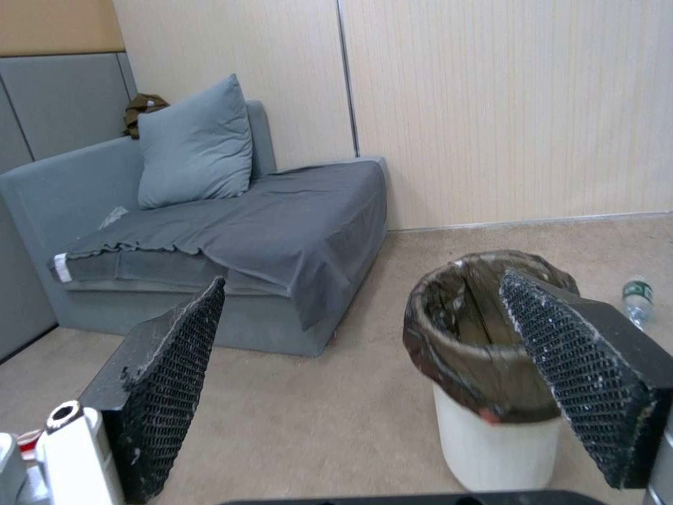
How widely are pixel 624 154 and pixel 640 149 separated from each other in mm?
43

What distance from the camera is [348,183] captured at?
1216mm

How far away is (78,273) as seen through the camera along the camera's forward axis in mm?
1225

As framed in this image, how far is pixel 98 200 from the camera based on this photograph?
4.999ft

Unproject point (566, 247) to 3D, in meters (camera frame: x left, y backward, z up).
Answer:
(-0.794, -1.152, 0.025)

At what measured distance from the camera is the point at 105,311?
4.246ft

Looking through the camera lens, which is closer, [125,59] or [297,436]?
[297,436]

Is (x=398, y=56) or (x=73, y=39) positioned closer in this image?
(x=398, y=56)

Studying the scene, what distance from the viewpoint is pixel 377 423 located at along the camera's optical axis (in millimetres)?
760

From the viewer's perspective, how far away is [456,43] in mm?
1229

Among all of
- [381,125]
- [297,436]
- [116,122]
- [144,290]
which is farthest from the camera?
[116,122]

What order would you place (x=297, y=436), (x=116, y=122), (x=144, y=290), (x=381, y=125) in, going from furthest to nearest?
(x=116, y=122) > (x=381, y=125) > (x=144, y=290) > (x=297, y=436)

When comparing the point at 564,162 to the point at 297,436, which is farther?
the point at 564,162

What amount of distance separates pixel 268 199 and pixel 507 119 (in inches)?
35.94

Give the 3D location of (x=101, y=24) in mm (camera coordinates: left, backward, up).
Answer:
(1178, -1706, 885)

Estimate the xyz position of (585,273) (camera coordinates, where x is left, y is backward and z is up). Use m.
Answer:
(-0.756, -1.014, -0.036)

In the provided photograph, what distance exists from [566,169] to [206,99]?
1.45m

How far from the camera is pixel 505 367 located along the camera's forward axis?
460 mm

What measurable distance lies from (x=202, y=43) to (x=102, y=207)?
72.8 cm

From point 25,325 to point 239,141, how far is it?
109.6 cm

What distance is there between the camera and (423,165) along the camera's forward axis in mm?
1434

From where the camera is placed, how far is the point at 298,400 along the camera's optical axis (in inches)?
34.12

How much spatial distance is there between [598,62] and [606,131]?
0.587 ft
